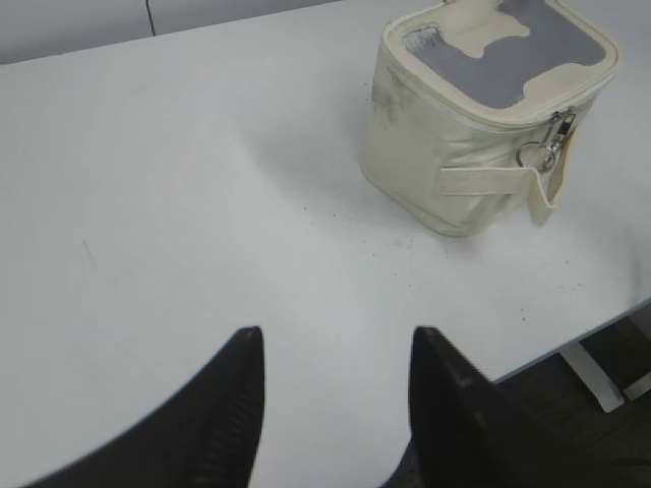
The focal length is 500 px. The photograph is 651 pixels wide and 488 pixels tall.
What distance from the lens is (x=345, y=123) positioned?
0.544 meters

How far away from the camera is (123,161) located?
0.486 meters

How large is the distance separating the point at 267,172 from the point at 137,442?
426 millimetres

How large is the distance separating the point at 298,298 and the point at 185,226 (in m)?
0.123

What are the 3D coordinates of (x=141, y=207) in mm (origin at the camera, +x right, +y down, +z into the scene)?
(-165, -17, 450)

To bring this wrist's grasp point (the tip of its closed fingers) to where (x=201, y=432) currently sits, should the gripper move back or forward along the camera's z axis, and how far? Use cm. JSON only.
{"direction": "back", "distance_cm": 4.6}

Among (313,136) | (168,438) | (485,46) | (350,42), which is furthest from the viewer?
(350,42)

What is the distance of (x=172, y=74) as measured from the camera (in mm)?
578

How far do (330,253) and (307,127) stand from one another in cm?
16.8

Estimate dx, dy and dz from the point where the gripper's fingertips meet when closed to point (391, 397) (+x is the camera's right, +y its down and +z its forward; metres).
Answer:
(0.044, 0.088, 0.234)

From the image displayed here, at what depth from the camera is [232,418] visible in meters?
0.089

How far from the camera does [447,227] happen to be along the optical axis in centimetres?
43.8

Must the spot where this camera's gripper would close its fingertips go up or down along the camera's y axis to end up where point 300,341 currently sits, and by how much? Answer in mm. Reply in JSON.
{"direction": "down", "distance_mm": 54}

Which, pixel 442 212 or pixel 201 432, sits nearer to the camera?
pixel 201 432

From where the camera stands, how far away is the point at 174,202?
1.498 feet

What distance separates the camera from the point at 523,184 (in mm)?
403

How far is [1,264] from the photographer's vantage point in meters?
0.403

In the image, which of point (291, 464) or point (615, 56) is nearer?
point (291, 464)

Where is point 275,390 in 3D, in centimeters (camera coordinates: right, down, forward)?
(-3.5, 11.5, 35.2)

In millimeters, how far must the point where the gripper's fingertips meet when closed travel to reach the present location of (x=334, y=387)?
250

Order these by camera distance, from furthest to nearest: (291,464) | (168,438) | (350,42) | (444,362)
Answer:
1. (350,42)
2. (291,464)
3. (444,362)
4. (168,438)

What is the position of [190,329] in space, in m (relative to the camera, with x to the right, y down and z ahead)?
(-0.101, 0.077, 0.377)

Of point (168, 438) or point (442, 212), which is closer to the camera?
point (168, 438)

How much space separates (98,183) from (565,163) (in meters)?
0.407

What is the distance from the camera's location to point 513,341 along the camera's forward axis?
15.30 inches

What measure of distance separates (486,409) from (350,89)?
0.536 meters

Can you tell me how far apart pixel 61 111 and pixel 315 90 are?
0.271m
